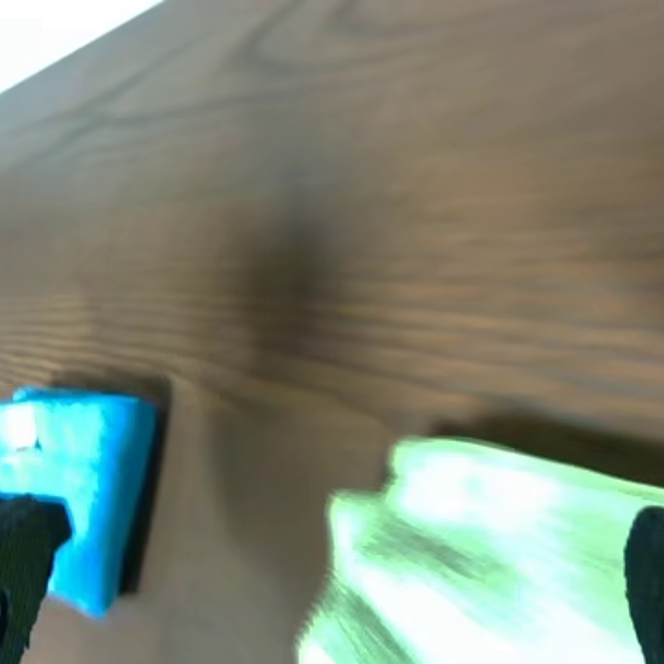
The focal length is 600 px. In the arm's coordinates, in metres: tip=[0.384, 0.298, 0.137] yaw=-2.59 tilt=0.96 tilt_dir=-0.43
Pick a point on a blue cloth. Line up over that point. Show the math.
Blue cloth: pixel (65, 436)
Going straight down, the gripper lands at: (567, 542)
Offset right in the image ≈ -0.291 m
Offset up in the image ≈ 0.055 m
Image right, in the arm's axes = (cos(yaw), sin(yaw)) = (cos(-2.59), sin(-2.59)) = (-0.852, -0.524)
Image up, in the arm's axes = (-sin(yaw), cos(yaw)) = (0.524, -0.852)
Move = offset right × image right + offset up × image up = -0.291 × (-0.852, -0.524) + 0.055 × (0.524, -0.852) = (0.277, 0.106) m
Goal = tip + move = (0.384, 0.298) + (0.277, 0.106) = (0.661, 0.404) m
Distance to move = √(0.277² + 0.106²) = 0.297 m
Lined up to begin with (within 0.02 m)? 0.297 ≥ 0.02, so no
